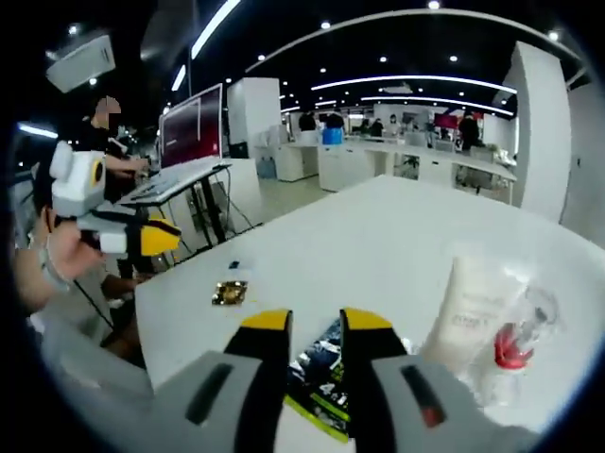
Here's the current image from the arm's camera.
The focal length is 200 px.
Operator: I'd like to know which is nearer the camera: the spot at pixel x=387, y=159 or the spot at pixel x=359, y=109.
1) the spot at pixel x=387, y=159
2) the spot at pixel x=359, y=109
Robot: 1) the spot at pixel x=387, y=159
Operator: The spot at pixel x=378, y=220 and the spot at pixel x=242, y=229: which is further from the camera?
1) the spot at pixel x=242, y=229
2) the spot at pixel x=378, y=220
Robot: 1) the spot at pixel x=242, y=229
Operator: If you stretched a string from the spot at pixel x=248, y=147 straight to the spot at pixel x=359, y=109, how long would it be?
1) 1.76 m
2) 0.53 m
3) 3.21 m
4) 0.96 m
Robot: 3) 3.21 m
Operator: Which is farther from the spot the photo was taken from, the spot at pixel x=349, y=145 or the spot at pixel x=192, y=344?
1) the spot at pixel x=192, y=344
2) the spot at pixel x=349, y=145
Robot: 2) the spot at pixel x=349, y=145
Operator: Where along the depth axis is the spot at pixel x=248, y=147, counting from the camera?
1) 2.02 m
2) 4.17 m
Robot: 2) 4.17 m
